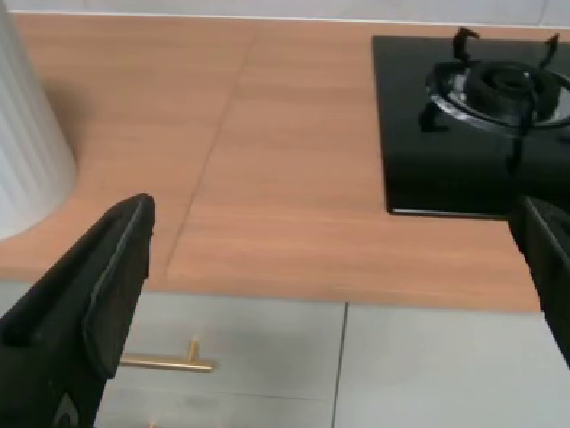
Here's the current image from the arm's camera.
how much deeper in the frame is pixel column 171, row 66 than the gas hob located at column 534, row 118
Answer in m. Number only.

0.093

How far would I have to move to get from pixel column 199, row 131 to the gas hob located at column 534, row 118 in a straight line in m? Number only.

0.396

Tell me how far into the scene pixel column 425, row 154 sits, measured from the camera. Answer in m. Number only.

0.507

